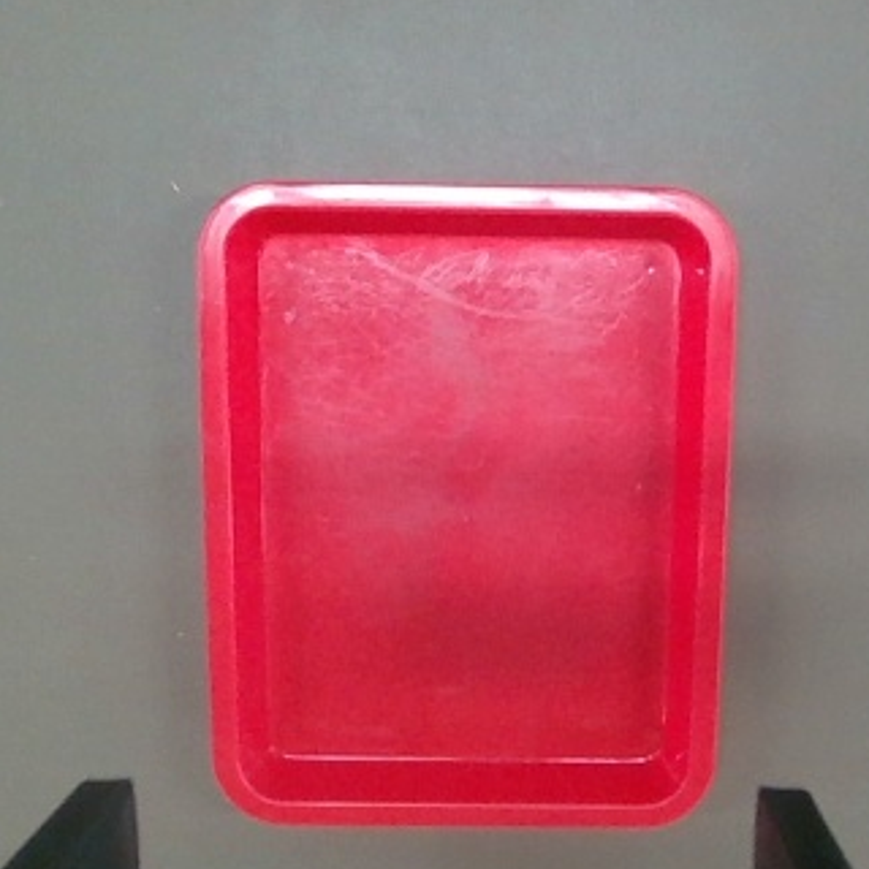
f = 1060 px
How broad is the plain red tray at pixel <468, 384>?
Roughly 26.5 centimeters.
